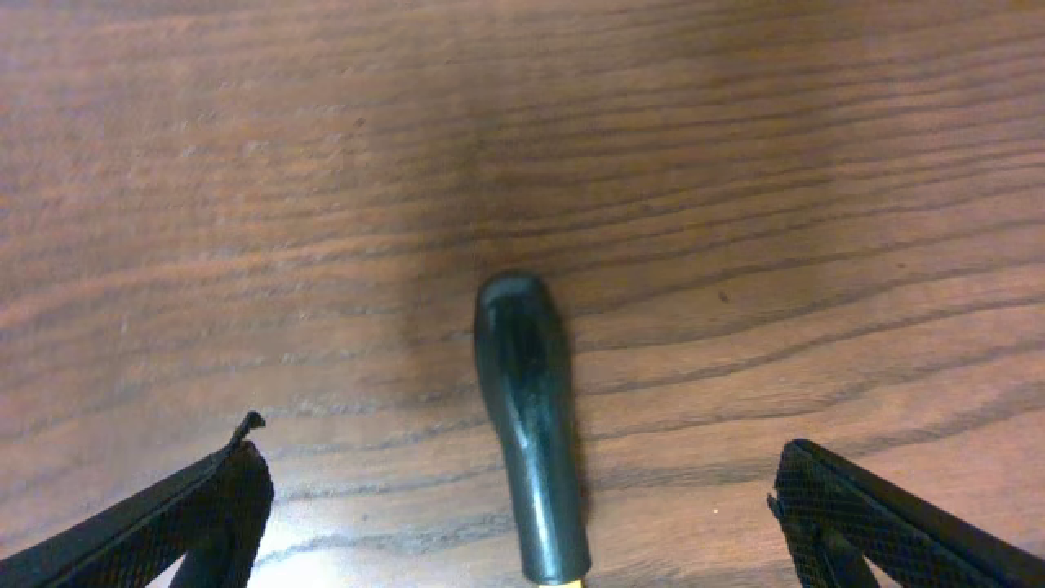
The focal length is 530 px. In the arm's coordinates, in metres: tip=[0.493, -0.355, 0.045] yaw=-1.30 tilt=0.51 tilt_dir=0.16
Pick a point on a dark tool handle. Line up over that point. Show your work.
Dark tool handle: at (520, 337)
Spot straight below the gripper: (509, 446)
Error right in the image ~ 0.002 m
Error up in the image ~ 0.026 m
Image right, in the arm's axes = (cos(yaw), sin(yaw)) = (cos(-1.30), sin(-1.30)) = (0.267, -0.964)
Image up, in the arm's axes = (-sin(yaw), cos(yaw)) = (0.964, 0.267)
Move = error right * image right + error up * image up = 0.002 * (0.267, -0.964) + 0.026 * (0.964, 0.267) = (0.026, 0.005) m
Target = tip + move = (0.493, -0.355) + (0.026, 0.005) = (0.519, -0.350) m
Distance to move = sqrt(0.026**2 + 0.005**2) = 0.026 m
Lined up before the move (within 0.02 m)? 0.026 >= 0.02, so no
